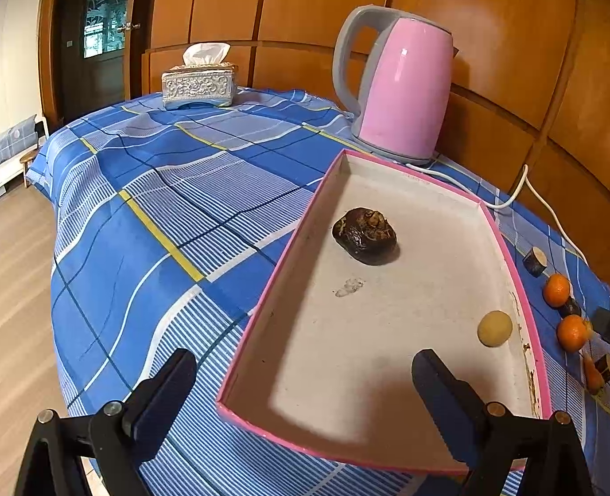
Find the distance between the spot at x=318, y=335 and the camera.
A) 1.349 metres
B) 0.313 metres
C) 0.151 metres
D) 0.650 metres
C
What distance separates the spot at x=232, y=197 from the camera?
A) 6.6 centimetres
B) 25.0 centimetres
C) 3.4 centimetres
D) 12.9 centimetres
B
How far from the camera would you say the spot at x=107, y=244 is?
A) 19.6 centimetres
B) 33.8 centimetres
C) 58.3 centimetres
A
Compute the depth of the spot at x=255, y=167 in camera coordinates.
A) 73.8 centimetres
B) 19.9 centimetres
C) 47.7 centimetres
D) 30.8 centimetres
D
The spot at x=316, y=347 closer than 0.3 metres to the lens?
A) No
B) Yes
B
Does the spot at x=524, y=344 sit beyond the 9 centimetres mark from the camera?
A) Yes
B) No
A
